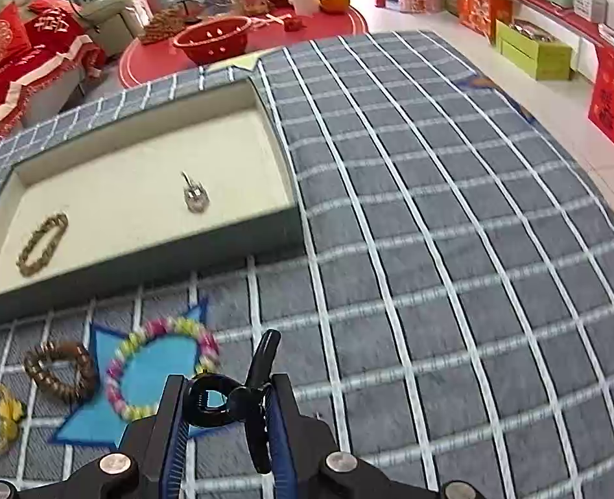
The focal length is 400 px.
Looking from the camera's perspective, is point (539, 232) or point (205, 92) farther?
point (205, 92)

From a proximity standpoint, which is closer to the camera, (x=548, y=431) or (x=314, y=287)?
(x=548, y=431)

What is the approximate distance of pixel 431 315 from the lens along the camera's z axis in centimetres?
21.7

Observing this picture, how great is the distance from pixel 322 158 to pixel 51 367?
0.258m

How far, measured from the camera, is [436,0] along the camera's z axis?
209.3 centimetres

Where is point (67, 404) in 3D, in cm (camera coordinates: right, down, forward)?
(-14.4, 9.4, 19.8)

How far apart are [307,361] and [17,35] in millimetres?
2328

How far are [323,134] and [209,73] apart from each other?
242 mm

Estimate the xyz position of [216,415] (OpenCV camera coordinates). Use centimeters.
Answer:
(-2.6, 4.9, 10.9)

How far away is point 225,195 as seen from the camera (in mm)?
302

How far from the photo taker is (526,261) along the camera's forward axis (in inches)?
9.16

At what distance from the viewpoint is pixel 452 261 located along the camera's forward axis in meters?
0.239

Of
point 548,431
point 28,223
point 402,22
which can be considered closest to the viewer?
point 548,431

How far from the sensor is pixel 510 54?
1.600 metres

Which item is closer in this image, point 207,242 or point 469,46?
point 207,242

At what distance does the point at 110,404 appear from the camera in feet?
0.649

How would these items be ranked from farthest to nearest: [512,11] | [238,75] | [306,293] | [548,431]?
1. [512,11]
2. [238,75]
3. [306,293]
4. [548,431]

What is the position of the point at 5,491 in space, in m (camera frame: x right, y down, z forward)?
(-0.053, 0.044, 0.047)

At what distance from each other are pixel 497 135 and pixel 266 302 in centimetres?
25.5

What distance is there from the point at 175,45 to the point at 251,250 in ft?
2.335

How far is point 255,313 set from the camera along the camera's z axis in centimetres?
23.1

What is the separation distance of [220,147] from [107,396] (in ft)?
0.778

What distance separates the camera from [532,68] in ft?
4.866
